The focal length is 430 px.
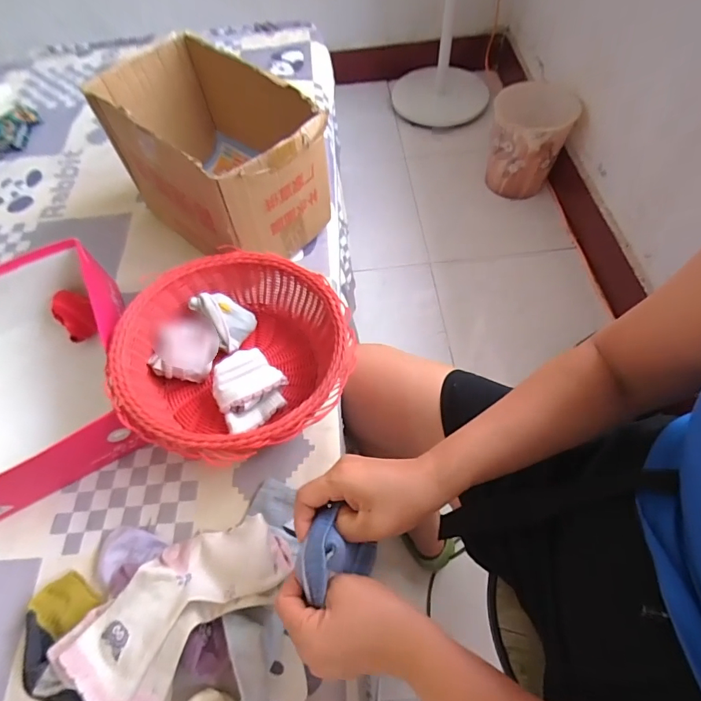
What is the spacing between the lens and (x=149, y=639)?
40.4cm

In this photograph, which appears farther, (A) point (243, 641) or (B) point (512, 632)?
(B) point (512, 632)

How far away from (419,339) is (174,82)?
768 mm

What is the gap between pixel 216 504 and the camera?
1.699 ft

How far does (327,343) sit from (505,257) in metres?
0.867

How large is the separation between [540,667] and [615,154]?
3.674 ft

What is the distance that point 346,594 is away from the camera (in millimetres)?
326

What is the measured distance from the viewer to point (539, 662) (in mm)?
448

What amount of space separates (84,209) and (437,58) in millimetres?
1521

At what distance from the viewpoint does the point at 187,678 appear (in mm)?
424

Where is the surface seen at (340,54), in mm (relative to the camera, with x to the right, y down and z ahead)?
(-44, -1292, 1884)

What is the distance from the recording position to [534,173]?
49.87 inches

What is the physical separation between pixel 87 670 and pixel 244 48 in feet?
4.060

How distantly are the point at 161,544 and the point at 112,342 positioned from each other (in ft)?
0.790

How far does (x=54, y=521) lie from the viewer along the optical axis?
1.716 feet

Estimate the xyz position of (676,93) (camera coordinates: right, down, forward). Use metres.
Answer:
(0.598, -0.470, 0.791)

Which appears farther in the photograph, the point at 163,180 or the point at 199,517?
the point at 163,180

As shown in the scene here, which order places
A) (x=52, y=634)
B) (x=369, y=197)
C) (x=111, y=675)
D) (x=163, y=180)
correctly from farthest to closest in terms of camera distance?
(x=369, y=197) > (x=163, y=180) > (x=52, y=634) > (x=111, y=675)

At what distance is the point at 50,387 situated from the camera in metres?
0.637

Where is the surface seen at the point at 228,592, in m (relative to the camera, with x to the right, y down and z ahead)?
(-0.121, 0.241, 0.430)

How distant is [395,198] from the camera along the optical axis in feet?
5.217

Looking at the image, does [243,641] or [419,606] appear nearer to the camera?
[243,641]

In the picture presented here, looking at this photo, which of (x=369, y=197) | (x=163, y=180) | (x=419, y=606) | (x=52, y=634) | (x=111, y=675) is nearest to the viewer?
(x=111, y=675)
